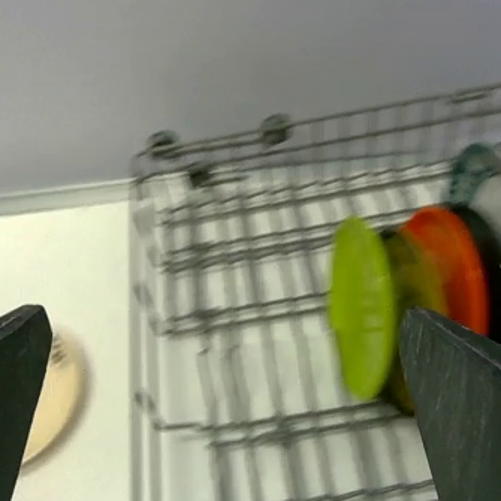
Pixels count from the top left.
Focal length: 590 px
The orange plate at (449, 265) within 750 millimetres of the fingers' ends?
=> Yes
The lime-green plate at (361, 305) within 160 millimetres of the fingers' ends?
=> No
